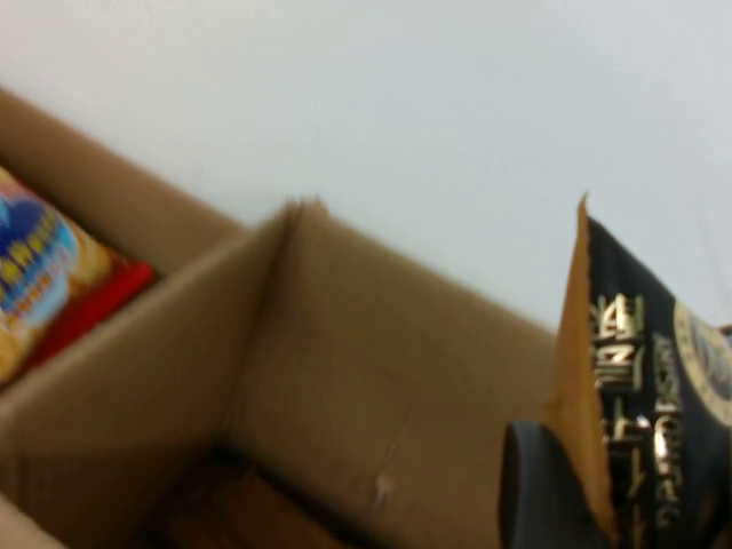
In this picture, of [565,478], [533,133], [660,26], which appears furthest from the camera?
[533,133]

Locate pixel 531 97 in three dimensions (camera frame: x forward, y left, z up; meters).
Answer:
(0.353, -0.085, 0.098)

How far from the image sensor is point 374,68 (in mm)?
375

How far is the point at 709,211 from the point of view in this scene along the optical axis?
0.339m

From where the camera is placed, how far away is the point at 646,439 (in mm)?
102

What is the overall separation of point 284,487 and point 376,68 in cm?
23.6

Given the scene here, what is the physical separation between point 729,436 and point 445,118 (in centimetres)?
28.6

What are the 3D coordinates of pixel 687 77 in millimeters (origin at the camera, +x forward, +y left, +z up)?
(327, -151, 100)

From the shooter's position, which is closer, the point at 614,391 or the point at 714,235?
the point at 614,391

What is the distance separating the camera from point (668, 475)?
0.100m

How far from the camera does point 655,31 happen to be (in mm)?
327

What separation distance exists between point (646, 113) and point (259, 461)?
273 mm

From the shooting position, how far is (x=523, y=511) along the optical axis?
86mm

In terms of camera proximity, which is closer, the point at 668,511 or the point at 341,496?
the point at 668,511

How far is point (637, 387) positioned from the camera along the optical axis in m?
0.104

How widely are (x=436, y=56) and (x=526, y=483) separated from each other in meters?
0.309

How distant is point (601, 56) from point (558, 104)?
29mm

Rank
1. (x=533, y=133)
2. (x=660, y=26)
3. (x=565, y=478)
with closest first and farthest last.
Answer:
(x=565, y=478) < (x=660, y=26) < (x=533, y=133)

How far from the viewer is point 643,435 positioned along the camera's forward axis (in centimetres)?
10.2

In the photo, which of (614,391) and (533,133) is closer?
(614,391)

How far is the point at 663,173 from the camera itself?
0.341 meters

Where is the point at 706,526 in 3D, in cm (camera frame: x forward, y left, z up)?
(10.3, -5.0, -3.5)

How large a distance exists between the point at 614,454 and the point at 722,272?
0.283 metres
